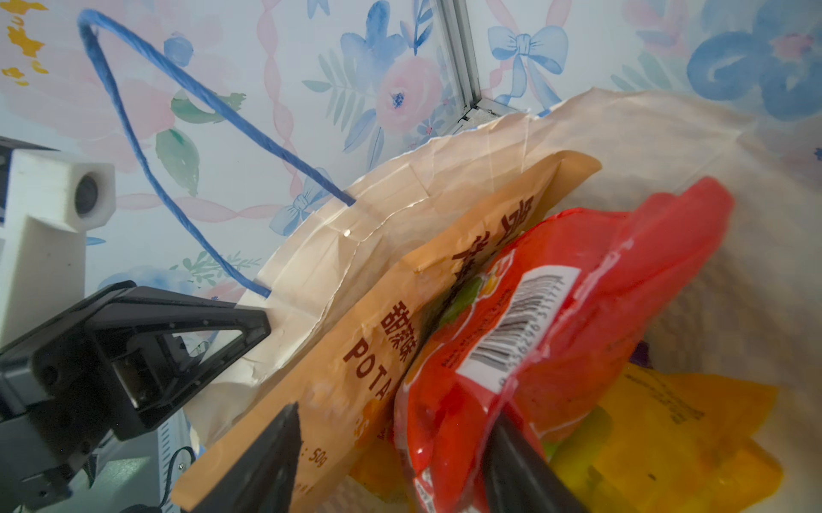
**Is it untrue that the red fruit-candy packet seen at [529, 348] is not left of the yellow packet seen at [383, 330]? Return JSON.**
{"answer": "no"}

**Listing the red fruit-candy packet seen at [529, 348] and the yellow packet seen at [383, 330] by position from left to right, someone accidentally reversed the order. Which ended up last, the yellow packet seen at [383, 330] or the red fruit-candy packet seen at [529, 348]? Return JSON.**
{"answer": "the yellow packet"}

